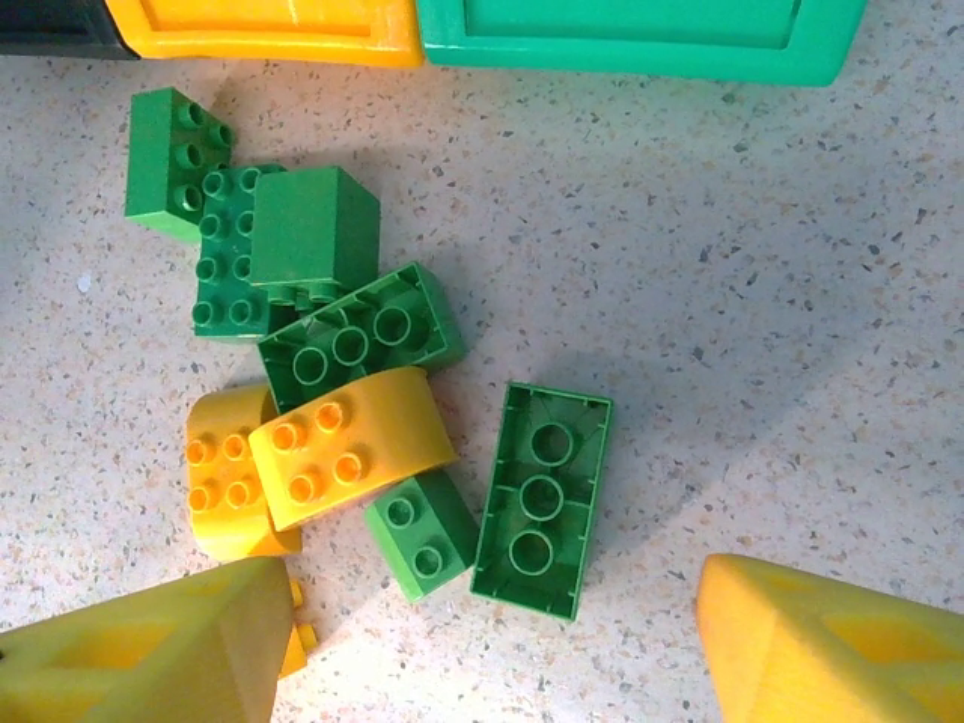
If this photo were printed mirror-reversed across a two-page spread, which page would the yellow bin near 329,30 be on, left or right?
Right
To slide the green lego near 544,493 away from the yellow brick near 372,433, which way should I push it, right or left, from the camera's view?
Right
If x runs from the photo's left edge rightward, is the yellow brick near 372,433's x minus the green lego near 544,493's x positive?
No
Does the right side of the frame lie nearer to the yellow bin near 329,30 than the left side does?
No
